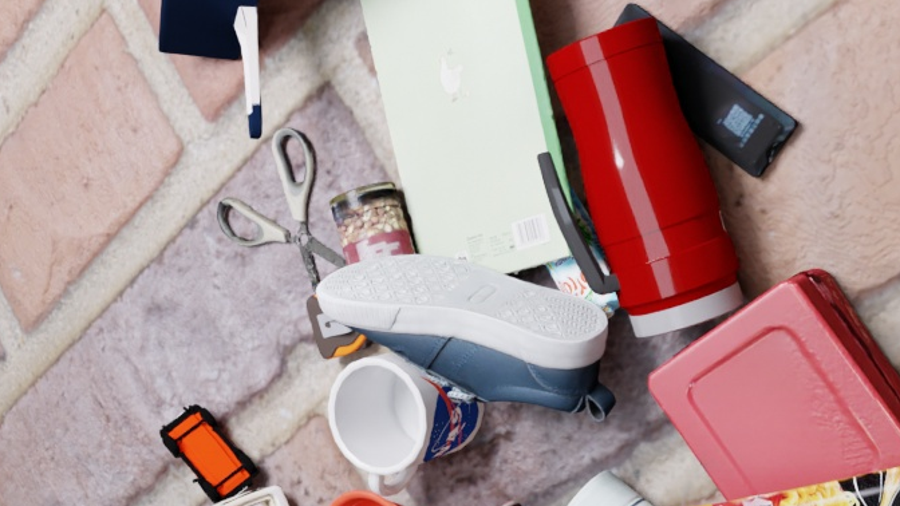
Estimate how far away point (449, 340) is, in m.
0.868
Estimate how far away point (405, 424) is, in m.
0.938
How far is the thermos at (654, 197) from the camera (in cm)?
82.9
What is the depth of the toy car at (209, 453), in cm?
113.2
